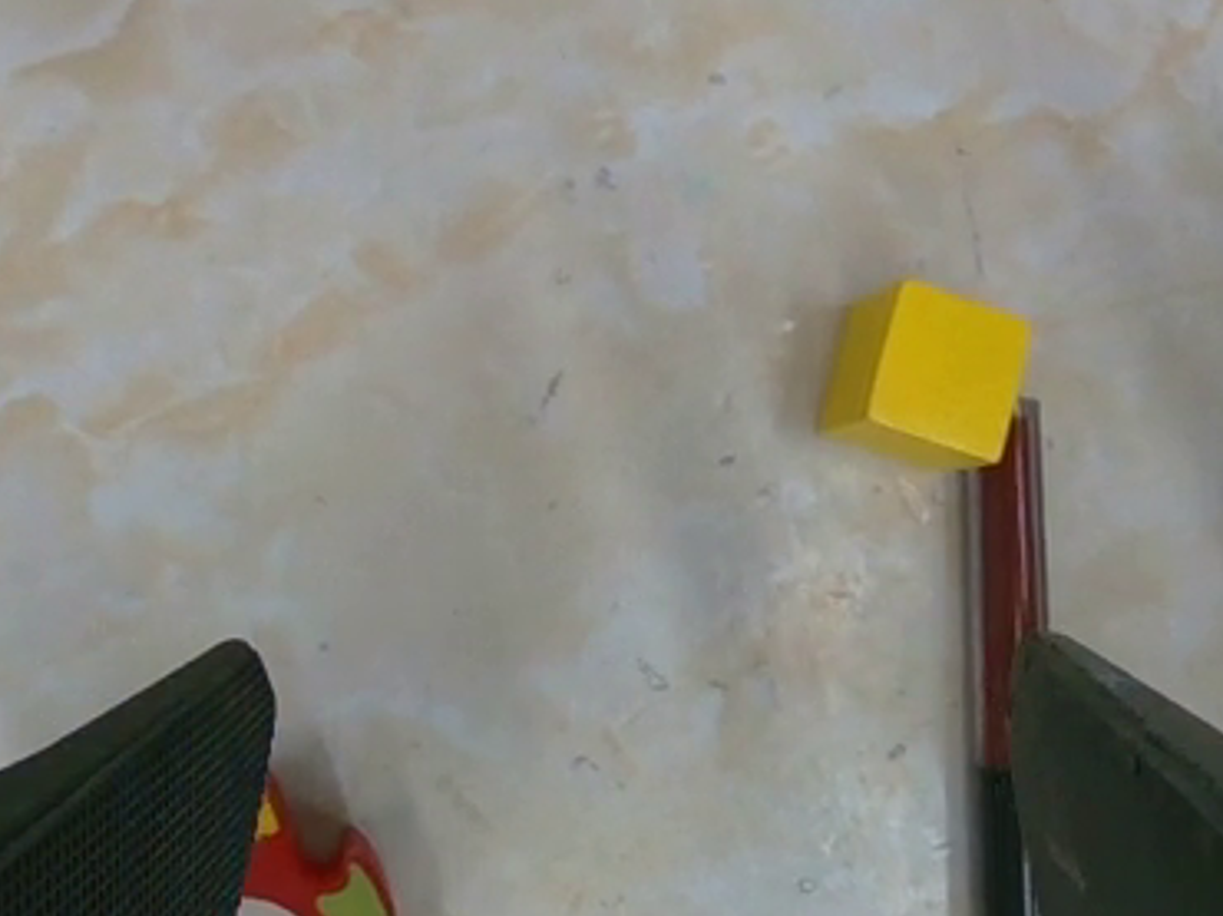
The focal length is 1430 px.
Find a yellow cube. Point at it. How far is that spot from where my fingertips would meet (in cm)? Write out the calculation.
Where the fingertips would meet: at (638, 672), depth ≈ 14.9 cm
Yellow cube: at (930, 345), depth ≈ 23.7 cm
Ahead = object depth - fingertip depth = 23.7 - 14.9 = 8.8 cm
Right of the fingertips ≈ 4.8 cm
Down from the fingertips ≈ -4.3 cm
Straight-line distance = √(ahead² + right² + down²) = √(8.8² + 4.8² + (-4.3)²) = 10.9 cm
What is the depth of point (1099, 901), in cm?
11.9
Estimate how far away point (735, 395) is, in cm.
25.6
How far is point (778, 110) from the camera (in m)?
0.26
